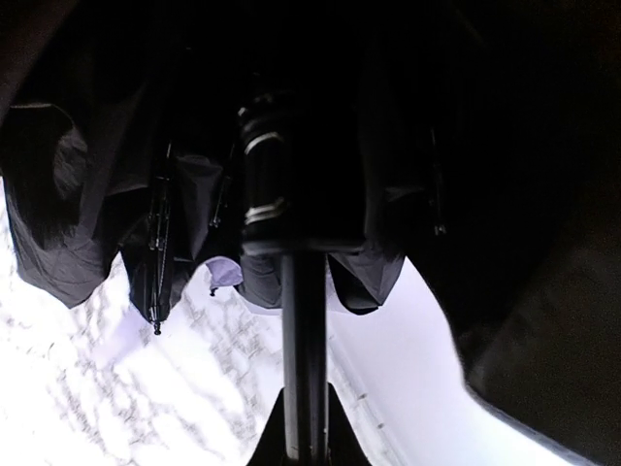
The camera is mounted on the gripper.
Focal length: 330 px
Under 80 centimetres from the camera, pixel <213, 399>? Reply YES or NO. YES.
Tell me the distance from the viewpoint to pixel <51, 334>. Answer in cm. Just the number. 34.8
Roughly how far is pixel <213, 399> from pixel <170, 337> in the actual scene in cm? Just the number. 11.2
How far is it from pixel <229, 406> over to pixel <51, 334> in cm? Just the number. 27.1
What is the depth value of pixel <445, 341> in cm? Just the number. 47.8
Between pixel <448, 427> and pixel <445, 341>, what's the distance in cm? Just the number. 16.0
